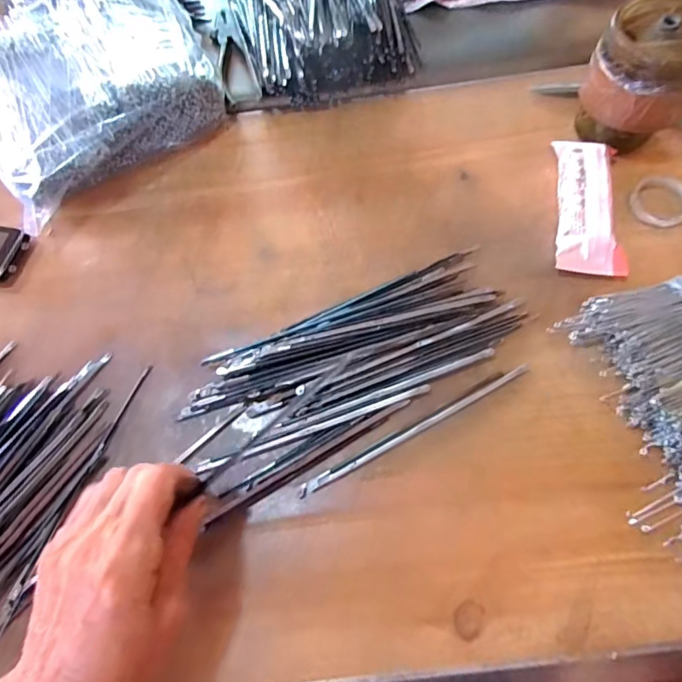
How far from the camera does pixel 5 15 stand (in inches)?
16.25

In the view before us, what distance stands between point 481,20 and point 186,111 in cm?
33.2

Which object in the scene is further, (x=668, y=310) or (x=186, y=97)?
(x=186, y=97)

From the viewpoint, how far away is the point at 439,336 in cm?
36.5

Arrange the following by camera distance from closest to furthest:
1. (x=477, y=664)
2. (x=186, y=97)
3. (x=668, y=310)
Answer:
(x=477, y=664)
(x=668, y=310)
(x=186, y=97)

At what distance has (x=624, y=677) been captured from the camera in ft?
2.11

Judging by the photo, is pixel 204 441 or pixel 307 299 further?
pixel 307 299

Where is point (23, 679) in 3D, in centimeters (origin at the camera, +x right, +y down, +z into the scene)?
(-15.0, 15.5, 24.3)

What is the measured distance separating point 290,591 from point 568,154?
401mm

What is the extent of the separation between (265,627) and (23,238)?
14.43 inches

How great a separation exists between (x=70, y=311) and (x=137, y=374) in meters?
0.09

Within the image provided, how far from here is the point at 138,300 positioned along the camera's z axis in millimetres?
403

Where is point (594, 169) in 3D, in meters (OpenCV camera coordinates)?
(0.211, -0.146, 0.377)

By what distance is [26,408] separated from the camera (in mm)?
357

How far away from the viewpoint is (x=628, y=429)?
0.34 metres

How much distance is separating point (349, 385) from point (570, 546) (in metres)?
0.17

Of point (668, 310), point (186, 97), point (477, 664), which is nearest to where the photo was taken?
point (477, 664)

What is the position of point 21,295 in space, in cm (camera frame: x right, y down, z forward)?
(-28.4, -4.4, 40.5)

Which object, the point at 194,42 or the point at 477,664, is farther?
the point at 194,42

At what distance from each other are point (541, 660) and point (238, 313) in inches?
11.80

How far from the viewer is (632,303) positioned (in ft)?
1.14

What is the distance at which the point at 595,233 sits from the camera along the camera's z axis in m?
0.37

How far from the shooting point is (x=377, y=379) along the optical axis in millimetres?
358
